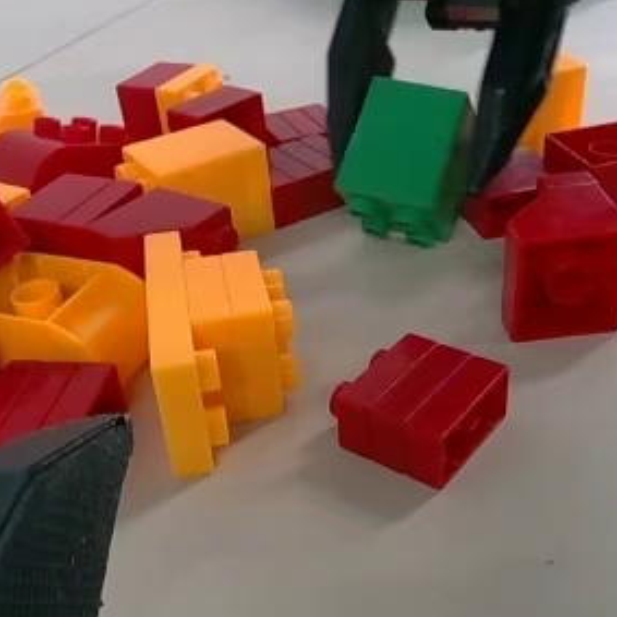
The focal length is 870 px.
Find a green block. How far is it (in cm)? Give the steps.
Position in the image: (408, 153)
Edge pixels: (390, 231), (420, 84)
Span in the image = √((420 − 390)² + (231 − 84)²) = 150 px
Physical span ≈ 4.6 cm
Depth = focal length × physical span ÷ span in the image = 870 × 4.6 ÷ 150 = 26.7 cm
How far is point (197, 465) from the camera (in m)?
0.199
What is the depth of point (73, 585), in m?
0.083
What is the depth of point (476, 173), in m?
0.264
